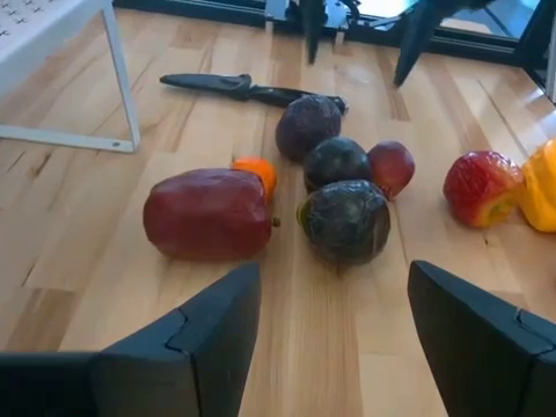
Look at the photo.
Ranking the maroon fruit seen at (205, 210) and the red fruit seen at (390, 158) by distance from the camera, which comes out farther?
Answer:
red fruit
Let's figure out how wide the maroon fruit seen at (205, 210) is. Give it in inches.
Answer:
3.1
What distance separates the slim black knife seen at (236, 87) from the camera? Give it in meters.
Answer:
0.410
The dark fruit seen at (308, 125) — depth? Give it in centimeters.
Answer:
32.6
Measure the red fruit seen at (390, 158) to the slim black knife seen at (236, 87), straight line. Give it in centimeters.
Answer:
19.7
